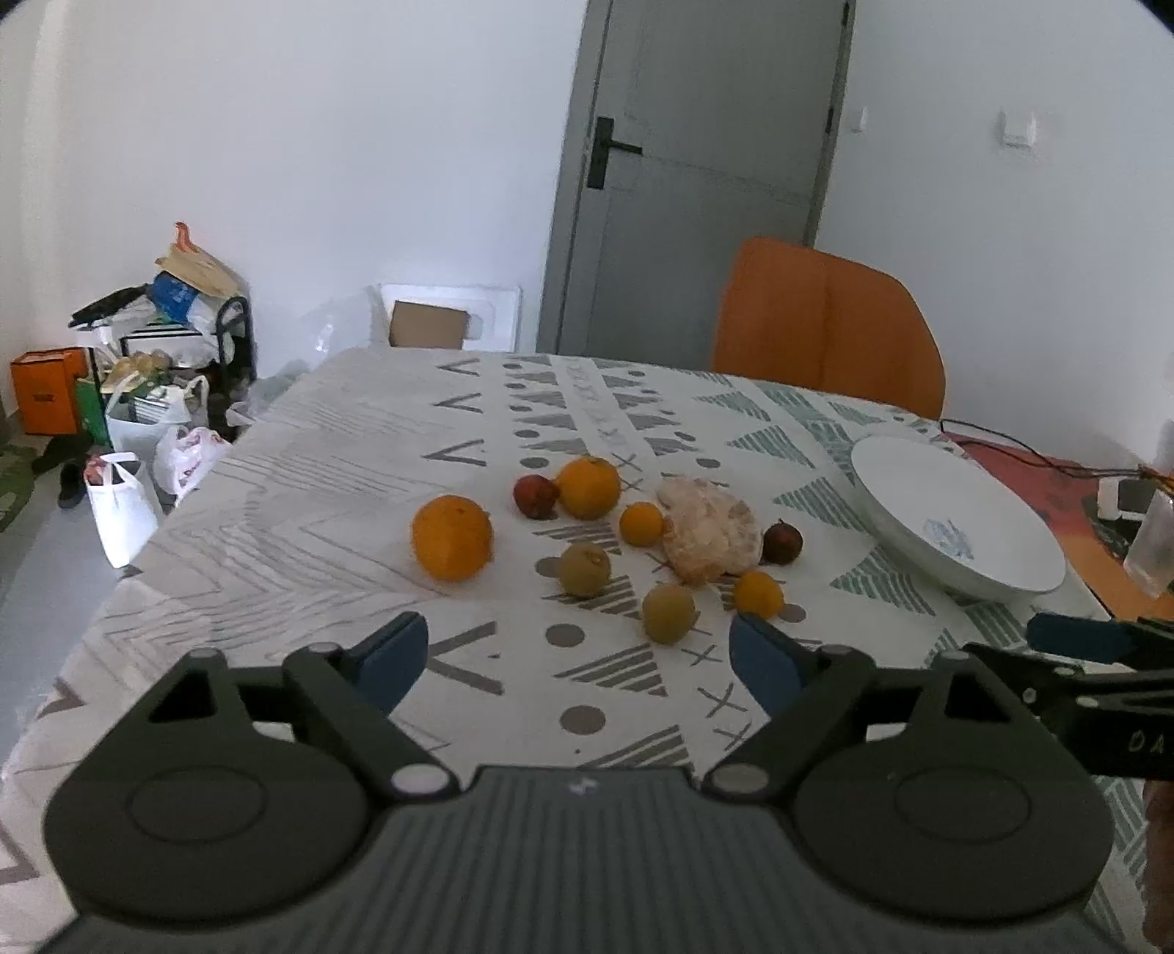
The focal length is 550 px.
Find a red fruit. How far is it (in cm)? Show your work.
Location: (536, 494)
Edge pixels: (512, 491), (555, 501)
Span in pixels = √((555 - 512)² + (501 - 491)²) = 44 px
True span ≈ 2.6 cm
Distance from the camera = focal length · true span / span in pixels = 550 · 2.6 / 44 = 32.5 cm
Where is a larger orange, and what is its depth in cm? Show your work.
Location: (450, 528)
Edge pixels: (451, 494), (451, 581)
Span in pixels = 581 - 494 = 87 px
True span ≈ 4.2 cm
Distance from the camera = focal length · true span / span in pixels = 550 · 4.2 / 87 = 26.6 cm
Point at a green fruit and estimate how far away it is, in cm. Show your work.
Location: (585, 568)
Edge pixels: (584, 543), (584, 597)
Span in pixels = 597 - 543 = 54 px
True span ≈ 2.7 cm
Distance from the camera = focal length · true span / span in pixels = 550 · 2.7 / 54 = 27.5 cm
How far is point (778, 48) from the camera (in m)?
1.269
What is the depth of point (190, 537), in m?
0.252
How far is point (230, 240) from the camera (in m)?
1.422
